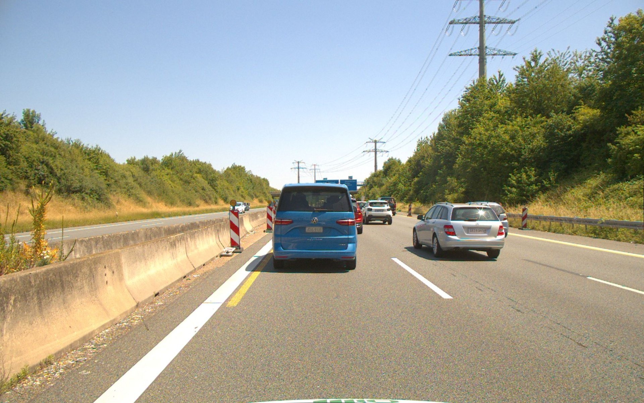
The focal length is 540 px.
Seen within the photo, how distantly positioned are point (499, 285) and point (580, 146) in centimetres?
3558

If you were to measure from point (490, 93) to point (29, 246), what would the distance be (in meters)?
66.1

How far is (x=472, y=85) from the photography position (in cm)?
6776

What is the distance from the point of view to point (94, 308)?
244 inches

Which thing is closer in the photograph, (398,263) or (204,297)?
(204,297)

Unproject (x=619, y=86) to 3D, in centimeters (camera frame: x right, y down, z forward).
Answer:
(2022, -735, 3750)

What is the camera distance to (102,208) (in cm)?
6170

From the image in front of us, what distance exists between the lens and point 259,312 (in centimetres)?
761

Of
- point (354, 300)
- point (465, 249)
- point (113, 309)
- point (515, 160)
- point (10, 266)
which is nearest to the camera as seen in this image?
point (10, 266)

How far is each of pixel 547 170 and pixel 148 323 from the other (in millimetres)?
41115

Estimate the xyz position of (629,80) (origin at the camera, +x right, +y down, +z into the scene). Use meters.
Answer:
(19.94, -7.43, 35.75)

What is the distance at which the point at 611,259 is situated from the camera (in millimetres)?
14553

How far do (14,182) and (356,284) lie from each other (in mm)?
49729

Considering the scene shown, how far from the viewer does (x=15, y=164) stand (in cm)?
5223

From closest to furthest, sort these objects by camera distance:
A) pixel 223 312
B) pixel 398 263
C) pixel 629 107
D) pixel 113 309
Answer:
1. pixel 113 309
2. pixel 223 312
3. pixel 398 263
4. pixel 629 107

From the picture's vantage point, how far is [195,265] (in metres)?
11.6

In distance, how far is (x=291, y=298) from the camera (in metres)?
8.46

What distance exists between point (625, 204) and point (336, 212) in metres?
21.9

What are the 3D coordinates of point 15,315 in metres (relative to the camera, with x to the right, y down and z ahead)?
(-2.70, 0.97, 4.70)

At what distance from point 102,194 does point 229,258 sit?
2122 inches

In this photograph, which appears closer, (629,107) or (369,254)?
(369,254)

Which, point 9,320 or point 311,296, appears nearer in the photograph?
point 9,320

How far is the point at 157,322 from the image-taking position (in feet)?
22.3
